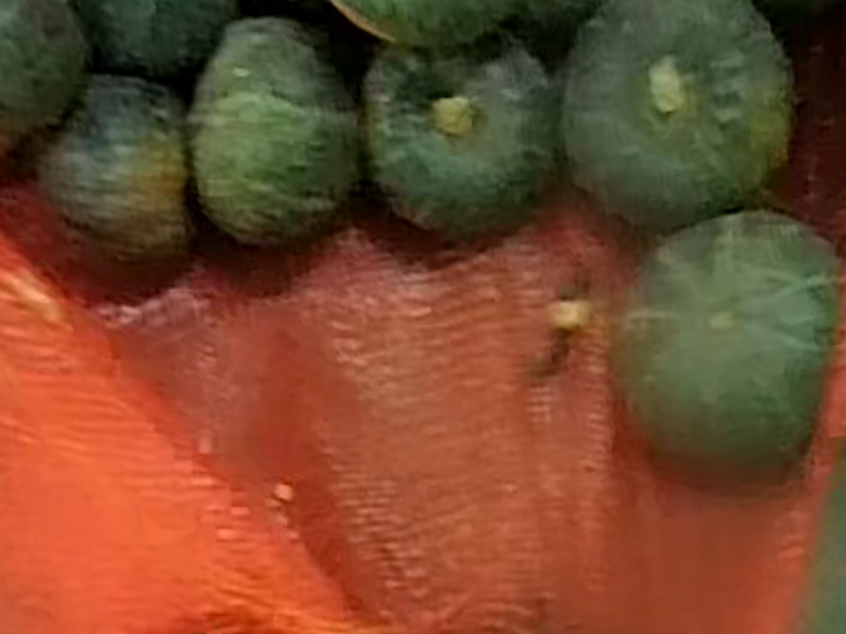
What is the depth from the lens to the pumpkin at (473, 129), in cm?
62.2
